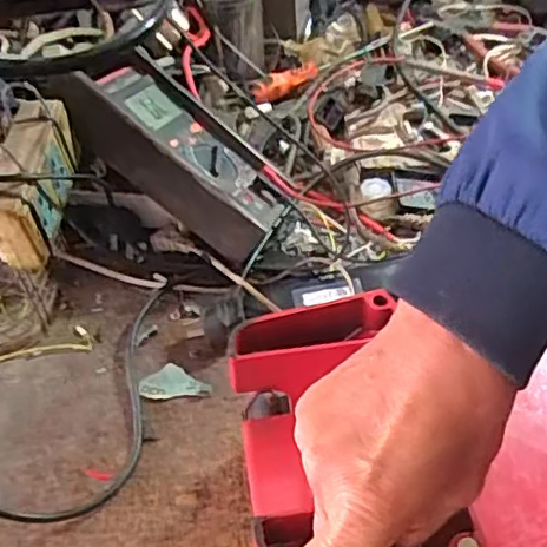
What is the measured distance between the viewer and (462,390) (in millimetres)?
263

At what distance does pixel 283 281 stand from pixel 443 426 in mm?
367

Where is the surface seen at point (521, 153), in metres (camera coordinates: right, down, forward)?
(0.093, -0.043, 0.268)

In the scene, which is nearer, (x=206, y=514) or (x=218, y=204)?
(x=206, y=514)

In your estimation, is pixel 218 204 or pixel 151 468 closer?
pixel 151 468

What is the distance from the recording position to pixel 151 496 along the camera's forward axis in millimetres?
465

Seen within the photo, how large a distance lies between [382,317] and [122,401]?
22.2cm

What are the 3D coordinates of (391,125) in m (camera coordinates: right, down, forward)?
(0.130, -0.153, 0.783)

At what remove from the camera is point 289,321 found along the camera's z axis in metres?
0.433

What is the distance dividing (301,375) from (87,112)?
29.7 cm

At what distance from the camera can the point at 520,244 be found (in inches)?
10.36

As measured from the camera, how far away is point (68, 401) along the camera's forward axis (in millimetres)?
535

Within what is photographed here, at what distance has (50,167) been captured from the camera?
0.546 metres

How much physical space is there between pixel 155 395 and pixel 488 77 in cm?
53.7

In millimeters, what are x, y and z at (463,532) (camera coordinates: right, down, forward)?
(90, 122, 308)

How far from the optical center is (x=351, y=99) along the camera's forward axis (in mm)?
818

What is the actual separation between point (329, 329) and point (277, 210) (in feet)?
0.742

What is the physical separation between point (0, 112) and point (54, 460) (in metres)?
0.263

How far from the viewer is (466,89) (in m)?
0.822

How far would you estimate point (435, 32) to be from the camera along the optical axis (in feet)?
2.992
